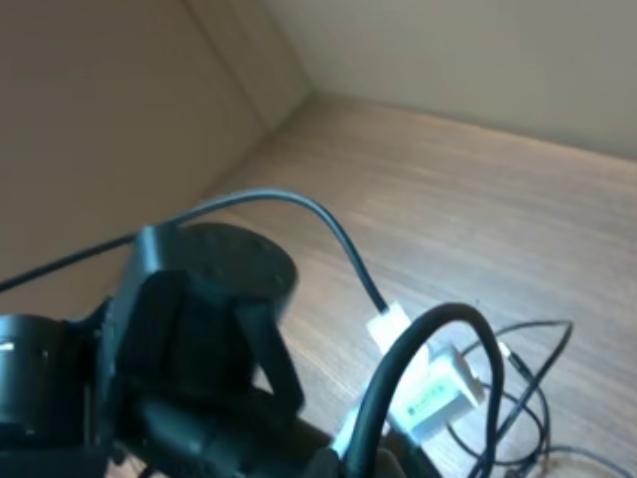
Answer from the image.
[INFO] pixel (445, 381) distance from viewpoint: 9.9 inches
[INFO] pixel (266, 140) distance from viewpoint: 40.5 inches
[INFO] pixel (509, 39) distance from viewpoint: 24.9 inches
